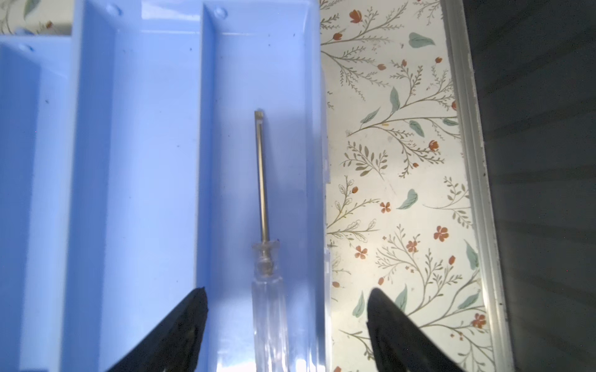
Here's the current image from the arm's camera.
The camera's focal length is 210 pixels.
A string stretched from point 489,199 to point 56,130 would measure 470 millimetres.
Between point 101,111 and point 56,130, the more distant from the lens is point 56,130.
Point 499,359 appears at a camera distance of 235 millimetres.
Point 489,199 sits 286 millimetres from the camera.
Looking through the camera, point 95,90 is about 110 millimetres away.
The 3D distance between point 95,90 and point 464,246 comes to 343 millimetres.
